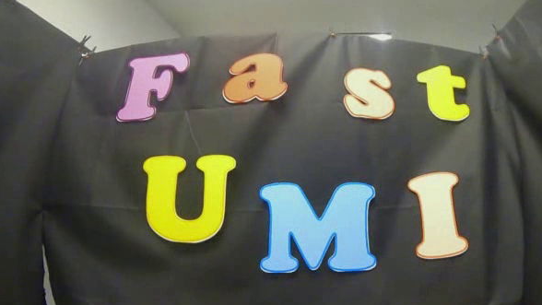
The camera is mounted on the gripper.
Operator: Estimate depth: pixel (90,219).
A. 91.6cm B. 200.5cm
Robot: A.
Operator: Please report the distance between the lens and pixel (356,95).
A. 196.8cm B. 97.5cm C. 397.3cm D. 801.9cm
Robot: B.
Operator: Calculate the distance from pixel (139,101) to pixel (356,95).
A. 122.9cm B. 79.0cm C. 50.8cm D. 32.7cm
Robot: B.
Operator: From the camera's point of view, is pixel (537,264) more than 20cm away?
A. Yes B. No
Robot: A.
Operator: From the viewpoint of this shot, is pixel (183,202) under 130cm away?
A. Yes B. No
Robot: A.
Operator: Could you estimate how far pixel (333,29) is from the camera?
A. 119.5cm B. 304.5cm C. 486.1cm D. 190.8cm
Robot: A.
